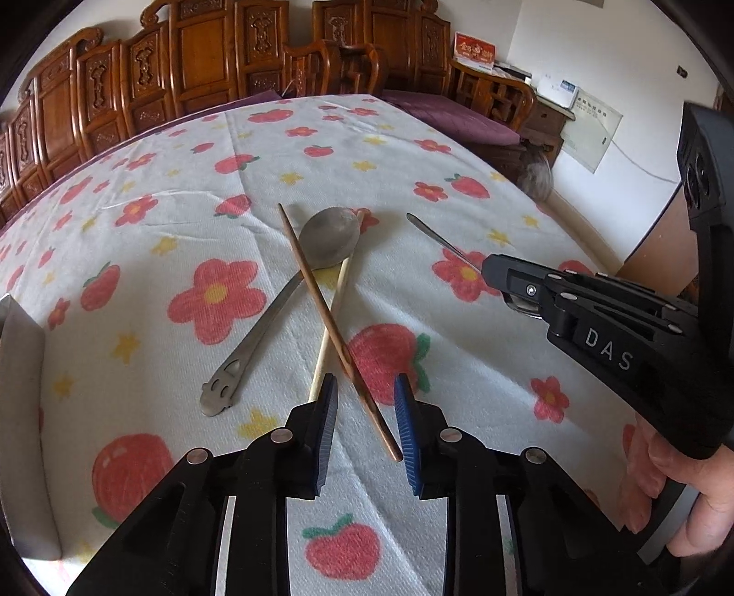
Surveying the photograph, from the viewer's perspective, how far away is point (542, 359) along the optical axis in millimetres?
167

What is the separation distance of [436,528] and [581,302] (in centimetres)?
12.1

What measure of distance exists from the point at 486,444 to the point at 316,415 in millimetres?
101

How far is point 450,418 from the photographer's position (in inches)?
5.51

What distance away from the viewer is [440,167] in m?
0.302

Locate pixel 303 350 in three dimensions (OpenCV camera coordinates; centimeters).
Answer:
(-3.5, 2.1, 15.4)

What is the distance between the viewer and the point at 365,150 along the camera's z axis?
0.305 meters

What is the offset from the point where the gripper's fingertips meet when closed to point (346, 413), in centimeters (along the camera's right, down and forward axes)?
(-1.0, 1.6, 0.6)

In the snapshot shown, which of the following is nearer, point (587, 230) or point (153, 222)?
point (153, 222)

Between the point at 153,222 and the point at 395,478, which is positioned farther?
the point at 153,222

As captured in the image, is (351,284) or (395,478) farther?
(351,284)

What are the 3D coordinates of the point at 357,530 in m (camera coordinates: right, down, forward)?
(-0.004, 0.102, 0.103)

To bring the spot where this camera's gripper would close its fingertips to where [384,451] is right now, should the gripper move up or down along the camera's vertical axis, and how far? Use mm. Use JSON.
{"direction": "down", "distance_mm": 34}

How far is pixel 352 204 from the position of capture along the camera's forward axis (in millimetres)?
234

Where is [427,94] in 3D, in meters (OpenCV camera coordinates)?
(0.283, -1.016, 1.003)

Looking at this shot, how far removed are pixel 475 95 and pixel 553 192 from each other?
0.779 metres

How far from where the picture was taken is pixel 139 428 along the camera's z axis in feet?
0.364

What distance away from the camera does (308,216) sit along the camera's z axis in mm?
219

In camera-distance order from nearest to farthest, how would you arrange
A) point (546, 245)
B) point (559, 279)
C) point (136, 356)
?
1. point (559, 279)
2. point (136, 356)
3. point (546, 245)

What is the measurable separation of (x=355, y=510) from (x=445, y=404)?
7.4cm

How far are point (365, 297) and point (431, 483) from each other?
0.417ft

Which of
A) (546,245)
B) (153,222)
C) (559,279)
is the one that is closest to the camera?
(559,279)

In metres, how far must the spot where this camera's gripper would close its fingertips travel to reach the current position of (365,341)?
0.035

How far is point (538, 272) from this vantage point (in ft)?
0.376

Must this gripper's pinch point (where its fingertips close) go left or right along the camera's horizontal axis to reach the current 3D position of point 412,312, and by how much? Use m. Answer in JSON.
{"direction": "right", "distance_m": 0.029}

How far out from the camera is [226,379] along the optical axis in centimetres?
13.6

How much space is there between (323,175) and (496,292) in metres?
0.197
